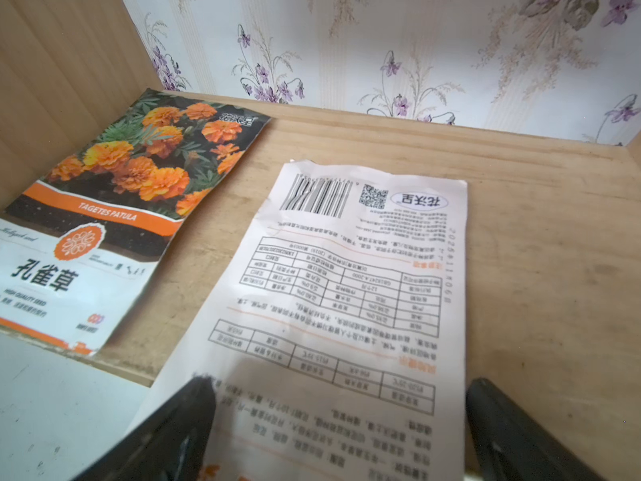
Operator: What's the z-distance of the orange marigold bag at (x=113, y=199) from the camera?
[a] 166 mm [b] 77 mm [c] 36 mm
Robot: [a] 166 mm
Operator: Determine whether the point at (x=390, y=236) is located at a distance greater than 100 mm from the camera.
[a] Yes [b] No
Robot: [a] Yes
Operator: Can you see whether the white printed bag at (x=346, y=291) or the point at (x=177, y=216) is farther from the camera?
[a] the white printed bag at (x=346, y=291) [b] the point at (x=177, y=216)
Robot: [b] the point at (x=177, y=216)
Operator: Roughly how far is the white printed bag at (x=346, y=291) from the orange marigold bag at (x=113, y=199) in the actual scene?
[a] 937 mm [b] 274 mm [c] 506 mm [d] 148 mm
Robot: [d] 148 mm
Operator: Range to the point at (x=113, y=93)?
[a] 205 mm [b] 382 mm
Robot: [a] 205 mm
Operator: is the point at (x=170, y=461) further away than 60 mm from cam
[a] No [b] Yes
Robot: [b] Yes
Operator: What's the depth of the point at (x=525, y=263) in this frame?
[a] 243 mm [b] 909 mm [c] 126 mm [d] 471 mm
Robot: [c] 126 mm
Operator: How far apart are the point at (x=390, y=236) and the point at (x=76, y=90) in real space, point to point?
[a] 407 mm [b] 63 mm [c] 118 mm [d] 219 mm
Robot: [d] 219 mm
